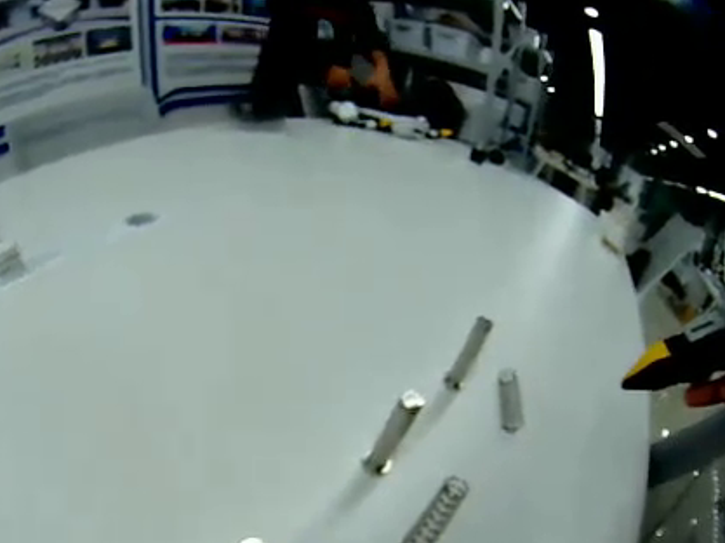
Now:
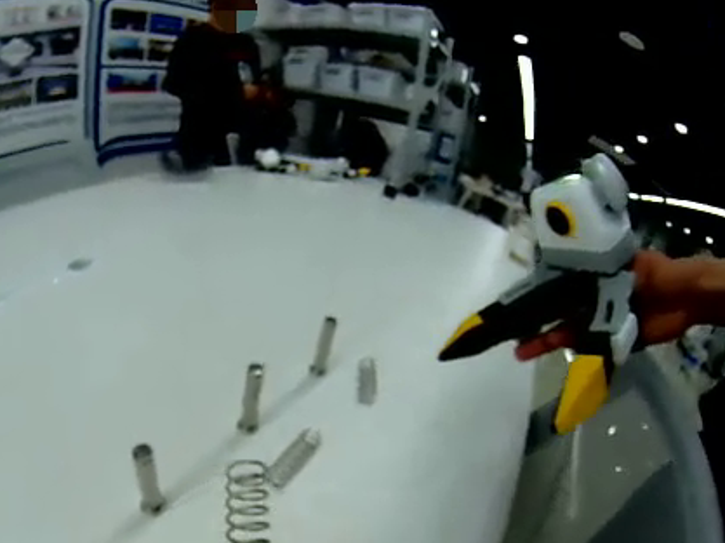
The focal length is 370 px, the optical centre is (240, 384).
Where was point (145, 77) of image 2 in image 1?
[203, 28]
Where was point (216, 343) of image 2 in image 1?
[325, 333]
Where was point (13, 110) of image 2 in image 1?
[62, 63]
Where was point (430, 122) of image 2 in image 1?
[506, 89]
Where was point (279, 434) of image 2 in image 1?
[412, 473]
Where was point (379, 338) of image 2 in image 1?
[509, 338]
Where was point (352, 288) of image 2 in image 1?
[468, 267]
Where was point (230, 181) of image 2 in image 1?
[309, 135]
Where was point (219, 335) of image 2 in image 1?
[328, 321]
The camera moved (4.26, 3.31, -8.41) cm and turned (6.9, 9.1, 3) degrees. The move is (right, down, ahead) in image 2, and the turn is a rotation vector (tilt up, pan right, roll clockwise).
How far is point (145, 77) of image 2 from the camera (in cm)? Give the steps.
In image 1: (203, 28)
Lens distortion: too large to triangulate
Depth ≈ 170.1 cm
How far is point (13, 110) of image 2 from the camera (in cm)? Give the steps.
In image 1: (62, 63)
Lens distortion: too large to triangulate
Depth ≈ 128.4 cm
